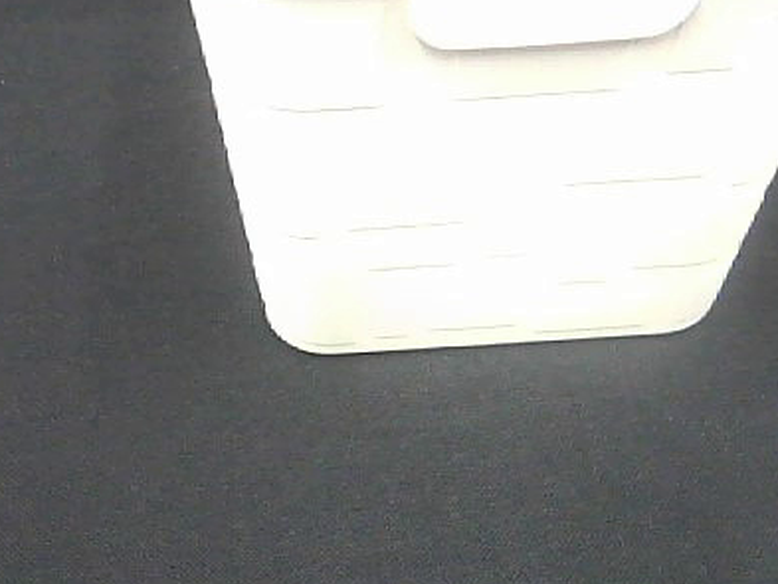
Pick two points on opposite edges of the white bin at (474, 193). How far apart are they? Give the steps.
True span ≈ 20.6 cm
Edges: (230, 164), (777, 164)
Span in the image = 777 - 230 = 547 px
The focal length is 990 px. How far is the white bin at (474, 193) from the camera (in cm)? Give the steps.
Depth = focal length * true span / span in the image = 990 * 20.6 / 547 = 37.3 cm
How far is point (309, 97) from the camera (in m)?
0.341
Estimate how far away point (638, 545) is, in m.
0.394
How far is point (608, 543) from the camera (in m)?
0.395
